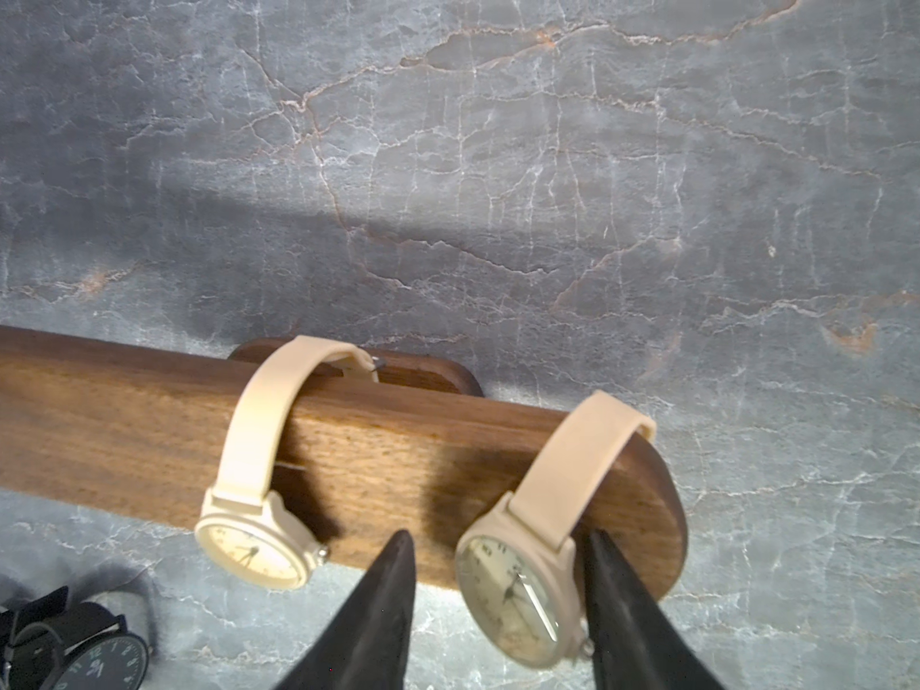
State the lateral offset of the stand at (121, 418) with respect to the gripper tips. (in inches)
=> left: 4.3 inches
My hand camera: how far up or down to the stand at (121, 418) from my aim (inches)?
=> up: 0.7 inches
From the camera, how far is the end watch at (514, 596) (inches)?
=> 3.2 inches
